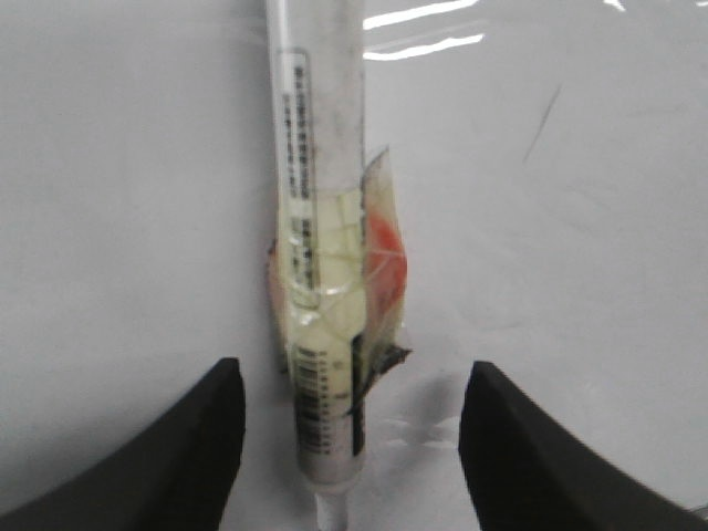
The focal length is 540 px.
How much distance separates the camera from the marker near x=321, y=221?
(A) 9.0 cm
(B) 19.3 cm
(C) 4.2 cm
A
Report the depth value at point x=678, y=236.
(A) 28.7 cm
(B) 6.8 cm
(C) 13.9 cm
C
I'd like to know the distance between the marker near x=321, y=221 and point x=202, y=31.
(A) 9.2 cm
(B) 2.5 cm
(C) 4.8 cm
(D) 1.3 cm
C
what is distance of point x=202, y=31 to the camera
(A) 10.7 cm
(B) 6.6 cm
A
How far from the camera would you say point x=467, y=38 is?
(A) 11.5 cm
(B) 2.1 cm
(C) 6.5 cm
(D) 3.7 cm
A
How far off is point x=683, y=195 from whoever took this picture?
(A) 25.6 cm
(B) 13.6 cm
B
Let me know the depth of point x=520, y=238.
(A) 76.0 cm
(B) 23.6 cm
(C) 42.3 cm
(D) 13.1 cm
D
